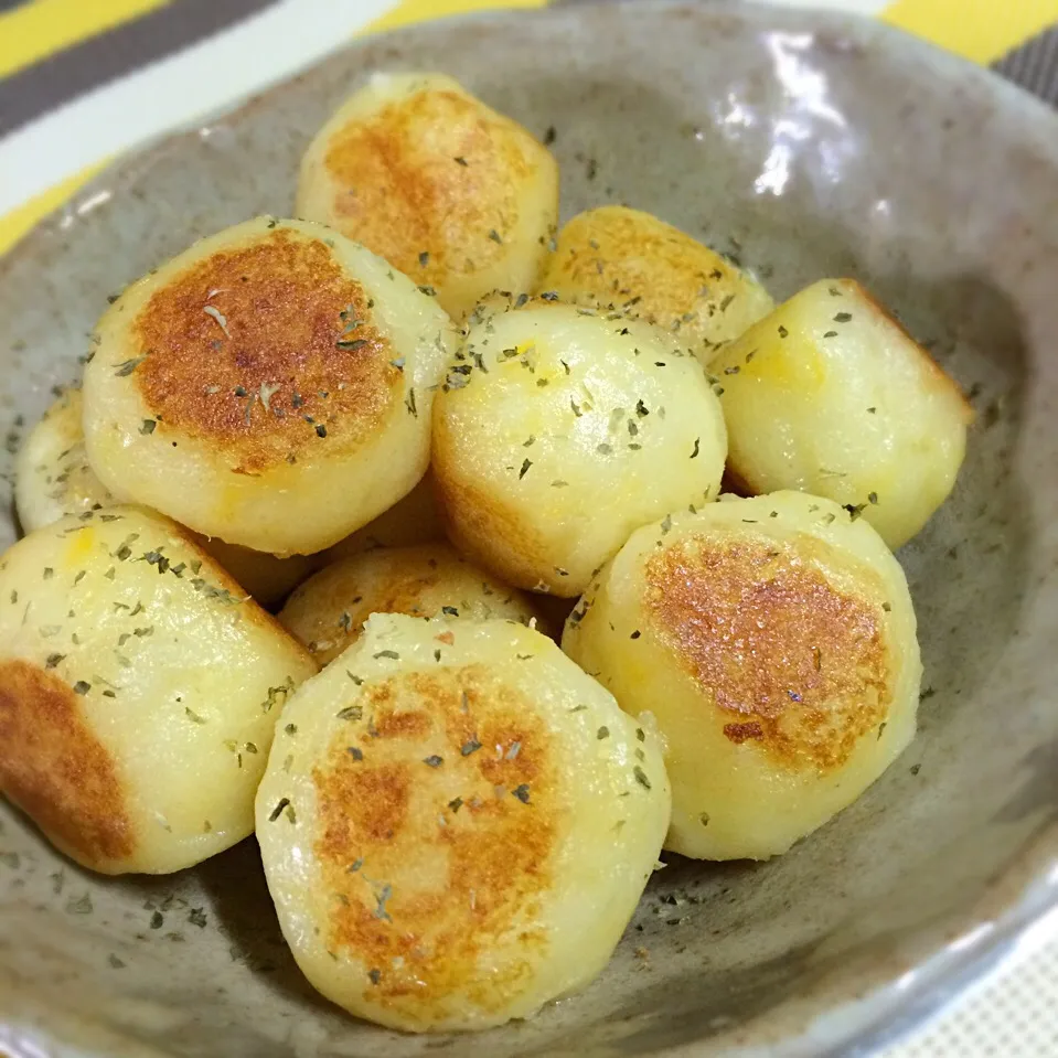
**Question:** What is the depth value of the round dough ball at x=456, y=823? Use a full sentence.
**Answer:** The camera's distance to the round dough ball at x=456, y=823 comes out to 14.7cm.

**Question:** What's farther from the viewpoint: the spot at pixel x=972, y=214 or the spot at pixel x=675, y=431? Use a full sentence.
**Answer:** Of the spot at pixel x=972, y=214 and the spot at pixel x=675, y=431, the more remote from the camera is the spot at pixel x=972, y=214.

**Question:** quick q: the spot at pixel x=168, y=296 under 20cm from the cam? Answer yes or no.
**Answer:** Yes

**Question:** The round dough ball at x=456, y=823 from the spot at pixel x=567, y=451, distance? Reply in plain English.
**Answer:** Straight-line distance, the round dough ball at x=456, y=823 to the spot at pixel x=567, y=451: 3.9cm.

